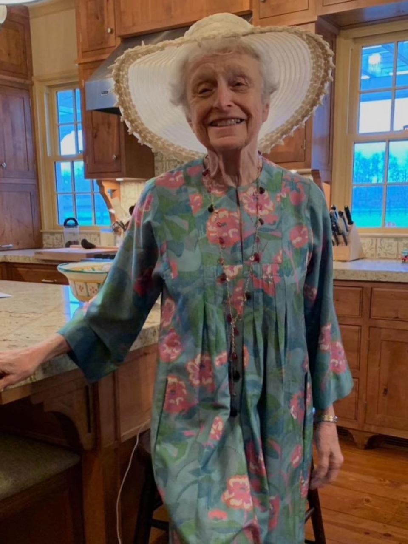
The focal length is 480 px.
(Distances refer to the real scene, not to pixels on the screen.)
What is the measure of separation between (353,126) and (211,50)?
248 cm

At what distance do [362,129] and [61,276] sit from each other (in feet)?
7.83

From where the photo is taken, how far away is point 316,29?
2.76 m

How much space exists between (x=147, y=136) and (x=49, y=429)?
860mm

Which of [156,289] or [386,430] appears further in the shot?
[386,430]

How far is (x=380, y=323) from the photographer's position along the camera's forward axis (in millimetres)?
2520

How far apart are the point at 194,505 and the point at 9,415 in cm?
81

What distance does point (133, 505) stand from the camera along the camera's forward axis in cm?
141

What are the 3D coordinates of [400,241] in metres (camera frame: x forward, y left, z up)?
(3.04, -1.25, 0.19)

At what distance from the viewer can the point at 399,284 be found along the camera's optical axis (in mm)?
2451

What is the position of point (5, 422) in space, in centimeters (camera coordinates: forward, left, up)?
(148, 61, -46)

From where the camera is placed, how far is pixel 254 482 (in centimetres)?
96

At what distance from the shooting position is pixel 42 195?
466 centimetres

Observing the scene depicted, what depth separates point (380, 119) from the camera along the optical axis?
10.2 feet

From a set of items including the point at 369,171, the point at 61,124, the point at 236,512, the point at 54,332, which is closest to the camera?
the point at 236,512

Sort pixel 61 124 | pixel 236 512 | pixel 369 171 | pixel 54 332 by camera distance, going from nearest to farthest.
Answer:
pixel 236 512, pixel 54 332, pixel 369 171, pixel 61 124

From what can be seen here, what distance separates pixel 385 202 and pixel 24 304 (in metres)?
2.43

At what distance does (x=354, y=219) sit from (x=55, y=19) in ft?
10.3

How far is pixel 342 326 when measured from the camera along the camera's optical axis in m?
2.61

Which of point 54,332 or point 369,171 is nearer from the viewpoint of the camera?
point 54,332

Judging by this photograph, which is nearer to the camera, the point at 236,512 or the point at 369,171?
the point at 236,512

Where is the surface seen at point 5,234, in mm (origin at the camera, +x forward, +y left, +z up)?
(4375, 1811, 340)

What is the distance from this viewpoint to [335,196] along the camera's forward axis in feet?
10.7
